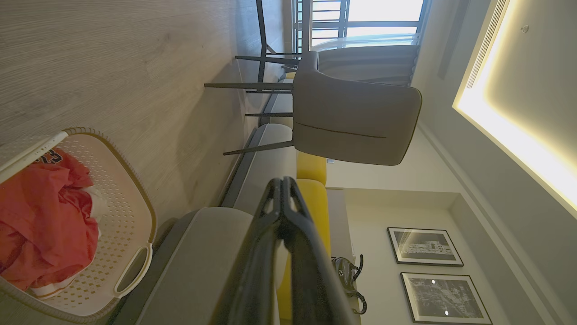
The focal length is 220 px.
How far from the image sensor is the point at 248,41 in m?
1.640

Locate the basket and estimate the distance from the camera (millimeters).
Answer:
(131, 198), 465 millimeters

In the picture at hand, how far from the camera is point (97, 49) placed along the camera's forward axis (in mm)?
498

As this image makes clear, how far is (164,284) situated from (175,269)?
4.1cm

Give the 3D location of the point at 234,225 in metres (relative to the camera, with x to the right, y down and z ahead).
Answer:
(-0.169, 0.229, 0.707)

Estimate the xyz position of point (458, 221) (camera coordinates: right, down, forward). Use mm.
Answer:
(2055, 815, 2555)

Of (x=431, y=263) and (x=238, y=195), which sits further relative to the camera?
(x=431, y=263)

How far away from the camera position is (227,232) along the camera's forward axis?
26.78 inches

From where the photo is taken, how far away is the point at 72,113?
44.9 centimetres

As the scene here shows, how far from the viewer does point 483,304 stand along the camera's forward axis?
6.176ft

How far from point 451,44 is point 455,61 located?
1.012 ft

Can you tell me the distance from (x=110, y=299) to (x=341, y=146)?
963mm

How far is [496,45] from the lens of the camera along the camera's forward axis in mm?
2184

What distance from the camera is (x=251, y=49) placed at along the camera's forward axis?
1714mm

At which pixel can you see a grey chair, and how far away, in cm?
(356, 117), 96.3 cm

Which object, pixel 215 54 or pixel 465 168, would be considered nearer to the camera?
pixel 215 54

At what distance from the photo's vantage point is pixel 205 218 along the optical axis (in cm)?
72.1

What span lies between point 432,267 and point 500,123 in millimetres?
1657
